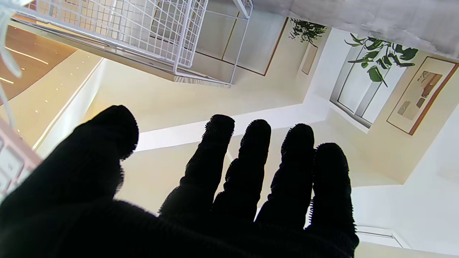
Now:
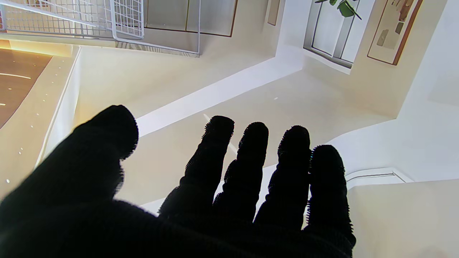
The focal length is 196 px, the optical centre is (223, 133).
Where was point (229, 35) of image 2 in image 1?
[263, 74]
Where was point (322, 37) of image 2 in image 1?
[348, 94]
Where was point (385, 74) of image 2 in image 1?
[400, 141]
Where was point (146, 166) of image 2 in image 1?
[149, 179]
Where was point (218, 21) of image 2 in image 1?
[256, 59]
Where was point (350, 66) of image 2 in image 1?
[369, 126]
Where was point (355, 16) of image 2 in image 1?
[382, 83]
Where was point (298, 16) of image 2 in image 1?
[330, 71]
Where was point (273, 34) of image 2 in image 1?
[304, 82]
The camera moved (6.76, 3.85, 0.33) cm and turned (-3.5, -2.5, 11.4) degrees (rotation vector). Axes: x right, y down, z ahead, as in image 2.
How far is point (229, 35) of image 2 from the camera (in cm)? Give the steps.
Same point in image 1: (263, 74)
Lens distortion: small
With the camera's turn undone = (263, 74) rotated by (3.5, 2.5, -11.4) degrees = (259, 52)
Shift in x = 259 - 229 = 30 px
Pixels from centre = 259 - 223 = 36 px
Depth = (focal length * move right - pixels from centre * move ahead) / shift = (196 * 6.76 - 36 * 0.33) / 30 = (1324.96 - 11.88) / 30 = 1313.08 / 30 = 43.8 cm
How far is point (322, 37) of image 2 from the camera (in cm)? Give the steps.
Same point in image 1: (348, 94)
Lens distortion: small
With the camera's turn undone = (348, 94) rotated by (3.5, 2.5, -11.4) degrees = (351, 54)
Shift in x = 351 - 322 = 29 px
Pixels from centre = 351 - 223 = 128 px
Depth = (focal length * move right - pixels from centre * move ahead) / shift = (196 * 6.76 - 128 * 0.33) / 29 = (1324.96 - 42.24) / 29 = 1282.72 / 29 = 44.2 cm
